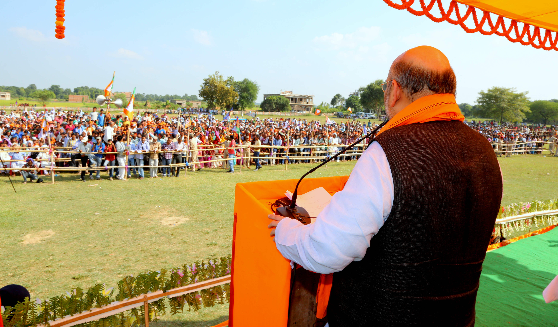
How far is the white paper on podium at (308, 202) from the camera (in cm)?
161.9
